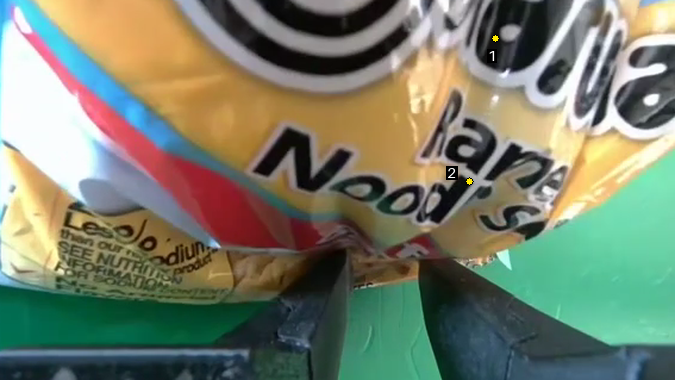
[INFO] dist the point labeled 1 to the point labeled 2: 2.4 cm
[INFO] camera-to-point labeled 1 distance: 5.0 cm
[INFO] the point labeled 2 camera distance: 6.6 cm
